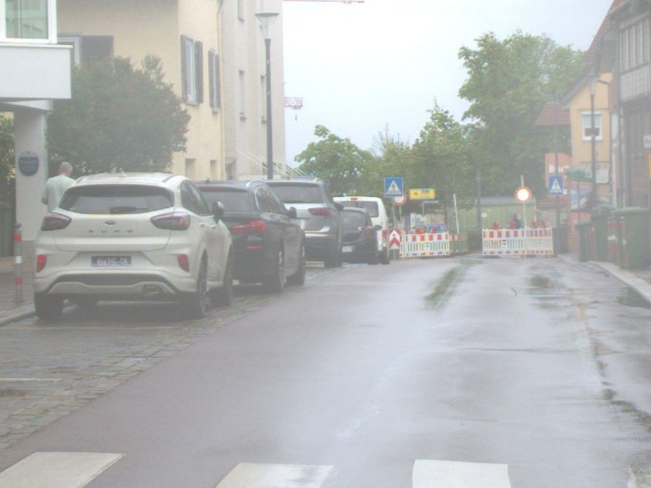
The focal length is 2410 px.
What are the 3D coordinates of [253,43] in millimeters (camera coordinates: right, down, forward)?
(-2022, -5548, 67196)

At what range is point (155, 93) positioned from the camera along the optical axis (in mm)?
47594

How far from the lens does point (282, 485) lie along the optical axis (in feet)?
39.6

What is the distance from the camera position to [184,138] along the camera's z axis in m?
47.7

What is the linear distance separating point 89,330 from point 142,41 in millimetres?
32883

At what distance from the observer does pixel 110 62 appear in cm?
4821

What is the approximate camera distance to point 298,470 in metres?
12.7

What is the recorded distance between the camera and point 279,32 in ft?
233

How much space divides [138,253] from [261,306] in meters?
3.15

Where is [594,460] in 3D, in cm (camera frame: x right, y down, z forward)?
(143, 114, 1278)

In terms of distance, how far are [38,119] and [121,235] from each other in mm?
22898

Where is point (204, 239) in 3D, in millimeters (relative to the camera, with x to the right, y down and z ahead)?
(-1252, -53, 24766)

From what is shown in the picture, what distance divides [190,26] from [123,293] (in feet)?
104

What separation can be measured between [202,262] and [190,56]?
31.7 metres

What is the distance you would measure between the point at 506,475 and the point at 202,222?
12.7m

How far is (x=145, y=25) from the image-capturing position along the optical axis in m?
56.0

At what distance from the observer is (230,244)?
26.1m

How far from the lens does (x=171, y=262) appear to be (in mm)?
24599
